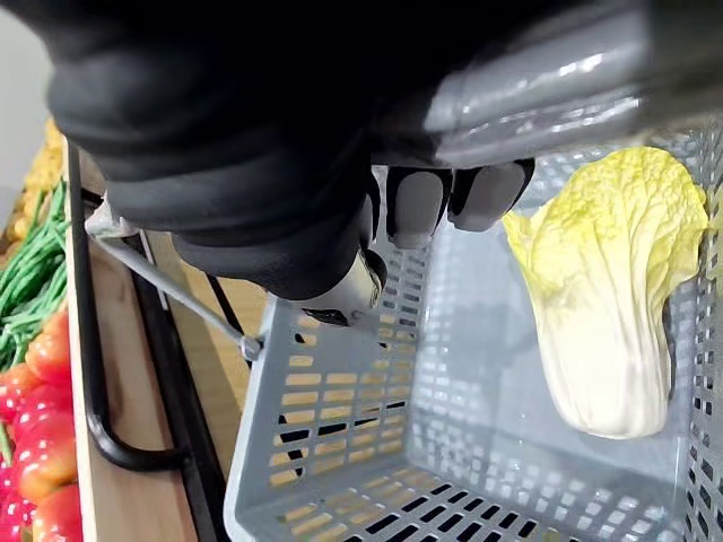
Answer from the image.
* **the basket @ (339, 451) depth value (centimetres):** 28.8
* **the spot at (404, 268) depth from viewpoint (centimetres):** 32.6
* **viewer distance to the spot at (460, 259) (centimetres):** 33.2
